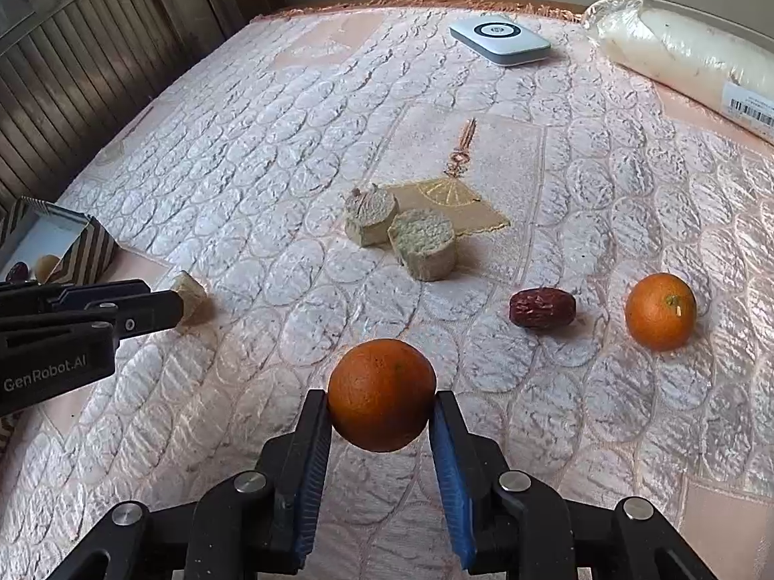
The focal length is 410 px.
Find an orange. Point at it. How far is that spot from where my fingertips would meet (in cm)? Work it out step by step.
Where the fingertips would meet: pixel (375, 412), depth ≈ 12.9 cm
Orange: pixel (381, 387), depth ≈ 10.9 cm
Forward = object depth − fingertip depth = 10.9 − 12.9 = -2.0 cm
Right of the fingertips ≈ 0.2 cm
Down from the fingertips ≈ -1.3 cm
Straight-line distance = √(forward² + right² + down²) = √((-2.0)² + 0.2² + (-1.3)²) = 2.4 cm
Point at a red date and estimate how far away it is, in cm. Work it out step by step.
Position in the image: (534, 308)
Opposite edges: (543, 287), (543, 330)
Apparent span = 330 − 287 = 43 px
Physical span ≈ 1.7 cm
Distance from the camera = focal length × physical span / apparent span = 410 × 1.7 / 43 = 16.2 cm
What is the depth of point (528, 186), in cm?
21.6
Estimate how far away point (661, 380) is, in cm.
14.3
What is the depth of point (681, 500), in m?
0.112
